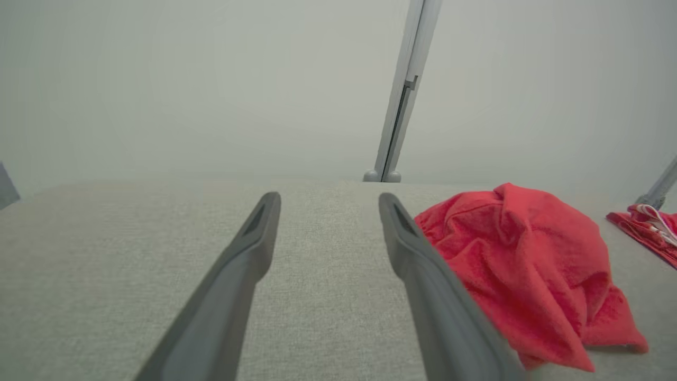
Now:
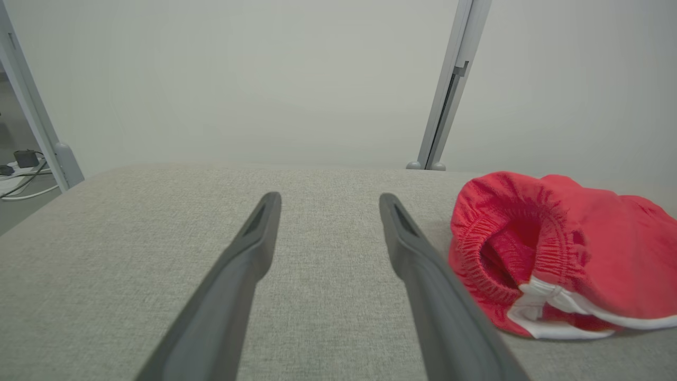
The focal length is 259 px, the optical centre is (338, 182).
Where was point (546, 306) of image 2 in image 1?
hidden
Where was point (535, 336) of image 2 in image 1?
hidden
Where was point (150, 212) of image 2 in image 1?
[77, 242]
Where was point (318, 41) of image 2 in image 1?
[270, 53]
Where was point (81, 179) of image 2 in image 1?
[16, 197]
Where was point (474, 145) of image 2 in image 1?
[426, 155]
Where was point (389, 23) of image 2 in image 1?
[340, 38]
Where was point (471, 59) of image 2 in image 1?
[420, 73]
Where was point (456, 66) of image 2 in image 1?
[406, 81]
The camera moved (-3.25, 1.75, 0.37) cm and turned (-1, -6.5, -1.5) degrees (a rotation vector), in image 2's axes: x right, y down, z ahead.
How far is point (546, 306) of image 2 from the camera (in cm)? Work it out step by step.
In image 1: hidden, so can't triangulate
Depth ≈ 18.0 cm
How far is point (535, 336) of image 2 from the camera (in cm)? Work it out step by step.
In image 1: hidden, so can't triangulate
Depth ≈ 17.8 cm
